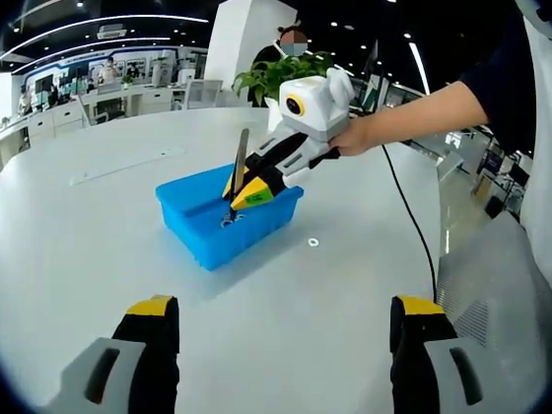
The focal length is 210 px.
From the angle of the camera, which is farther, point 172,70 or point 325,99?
point 172,70

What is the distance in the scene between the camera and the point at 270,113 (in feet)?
2.391

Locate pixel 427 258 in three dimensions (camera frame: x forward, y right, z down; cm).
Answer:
(28.4, 26.1, 9.0)

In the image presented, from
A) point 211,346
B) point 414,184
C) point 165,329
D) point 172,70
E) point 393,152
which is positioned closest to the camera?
point 165,329

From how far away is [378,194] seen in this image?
1.506 ft

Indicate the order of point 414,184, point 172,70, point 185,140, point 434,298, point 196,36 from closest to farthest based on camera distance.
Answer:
point 434,298 < point 185,140 < point 414,184 < point 172,70 < point 196,36

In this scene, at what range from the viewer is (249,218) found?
219 millimetres

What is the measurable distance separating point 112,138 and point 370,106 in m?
1.996

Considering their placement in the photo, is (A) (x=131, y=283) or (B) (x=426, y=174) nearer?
(A) (x=131, y=283)

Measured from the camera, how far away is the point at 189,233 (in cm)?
19.0

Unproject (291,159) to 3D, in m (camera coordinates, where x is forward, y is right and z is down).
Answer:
(0.237, 0.018, -0.055)

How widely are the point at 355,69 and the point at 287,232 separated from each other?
572.4 centimetres

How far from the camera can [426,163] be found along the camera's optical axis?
3.434ft

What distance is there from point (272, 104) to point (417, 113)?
1.903 feet

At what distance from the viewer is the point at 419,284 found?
0.233m

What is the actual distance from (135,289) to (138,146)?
0.451m

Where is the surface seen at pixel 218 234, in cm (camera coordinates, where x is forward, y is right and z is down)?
(18.8, -5.4, 2.5)

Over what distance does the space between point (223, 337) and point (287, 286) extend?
0.294 ft

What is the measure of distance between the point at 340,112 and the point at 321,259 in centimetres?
18.0

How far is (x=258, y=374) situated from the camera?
0.129m

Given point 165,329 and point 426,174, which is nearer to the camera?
point 165,329

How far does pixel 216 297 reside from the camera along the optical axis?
0.610 ft

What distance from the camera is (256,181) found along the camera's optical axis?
0.760ft
